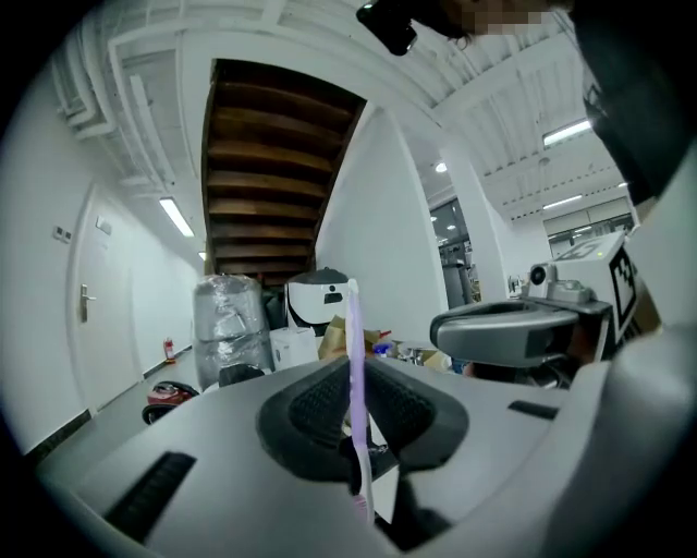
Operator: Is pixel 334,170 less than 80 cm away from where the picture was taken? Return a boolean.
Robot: false
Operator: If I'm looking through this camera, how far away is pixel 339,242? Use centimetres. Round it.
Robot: 184 cm from the camera.
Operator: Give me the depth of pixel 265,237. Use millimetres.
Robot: Looks like 1639 mm.
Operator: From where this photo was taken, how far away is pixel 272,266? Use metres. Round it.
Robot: It's roughly 2.00 m from the lens.
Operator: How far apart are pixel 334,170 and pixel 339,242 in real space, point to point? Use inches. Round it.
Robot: Looks like 30 in.
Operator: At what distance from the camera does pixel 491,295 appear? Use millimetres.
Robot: Somewhere near 1192 mm.
